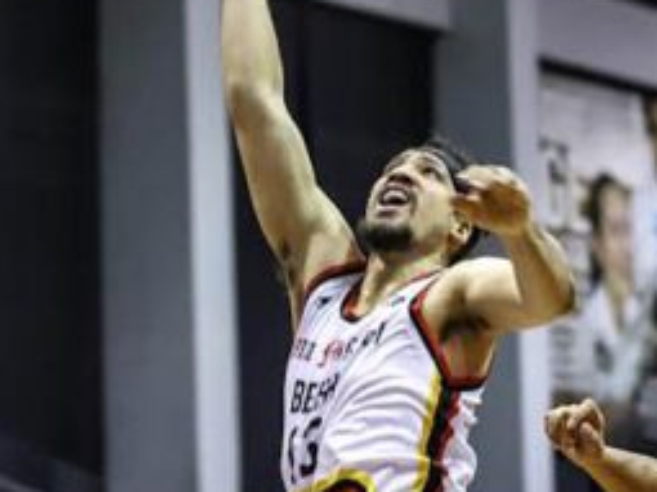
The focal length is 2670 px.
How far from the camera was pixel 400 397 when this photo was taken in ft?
18.2

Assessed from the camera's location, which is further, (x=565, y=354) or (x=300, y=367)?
(x=565, y=354)

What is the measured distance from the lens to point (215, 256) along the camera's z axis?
2313cm

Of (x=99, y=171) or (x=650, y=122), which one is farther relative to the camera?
(x=650, y=122)

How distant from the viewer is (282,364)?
25017 mm

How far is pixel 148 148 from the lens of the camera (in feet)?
76.3

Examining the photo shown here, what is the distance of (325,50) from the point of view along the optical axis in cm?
2583

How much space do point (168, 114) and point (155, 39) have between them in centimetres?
67

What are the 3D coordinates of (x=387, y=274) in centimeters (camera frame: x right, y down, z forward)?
(13, 6, 581)

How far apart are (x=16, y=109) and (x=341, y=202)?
417 centimetres

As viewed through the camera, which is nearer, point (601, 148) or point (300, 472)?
point (300, 472)

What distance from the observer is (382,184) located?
5.89 metres

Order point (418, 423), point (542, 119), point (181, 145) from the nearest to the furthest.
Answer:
point (418, 423) → point (181, 145) → point (542, 119)

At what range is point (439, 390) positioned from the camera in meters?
5.58

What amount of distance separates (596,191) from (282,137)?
75.6 ft

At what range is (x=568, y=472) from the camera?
28816mm

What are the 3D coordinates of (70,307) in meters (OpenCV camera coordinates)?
(-2.24, 0.54, 23.23)

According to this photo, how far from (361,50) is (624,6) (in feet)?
14.4

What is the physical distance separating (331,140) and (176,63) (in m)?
3.15

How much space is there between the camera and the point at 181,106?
2298cm

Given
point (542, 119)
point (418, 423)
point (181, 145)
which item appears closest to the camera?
point (418, 423)

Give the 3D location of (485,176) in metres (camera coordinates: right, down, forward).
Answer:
(0.31, -0.14, 5.26)

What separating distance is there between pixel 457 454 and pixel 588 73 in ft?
77.6
